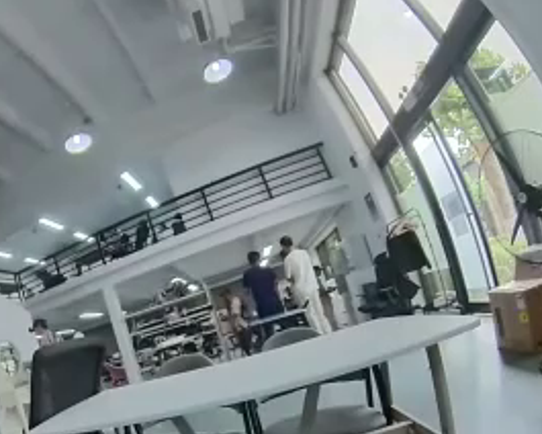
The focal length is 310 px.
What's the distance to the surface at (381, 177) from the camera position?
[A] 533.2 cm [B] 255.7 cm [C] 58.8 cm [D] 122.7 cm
[A] 533.2 cm

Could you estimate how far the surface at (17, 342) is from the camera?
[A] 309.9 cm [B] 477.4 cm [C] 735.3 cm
[A] 309.9 cm

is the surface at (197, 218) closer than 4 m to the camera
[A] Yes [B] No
[B] No

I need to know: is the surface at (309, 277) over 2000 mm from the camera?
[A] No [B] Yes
[B] Yes

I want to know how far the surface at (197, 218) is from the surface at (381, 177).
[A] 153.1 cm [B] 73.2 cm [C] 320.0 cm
[C] 320.0 cm

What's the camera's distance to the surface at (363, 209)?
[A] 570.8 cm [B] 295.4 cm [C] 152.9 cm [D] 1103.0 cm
[A] 570.8 cm

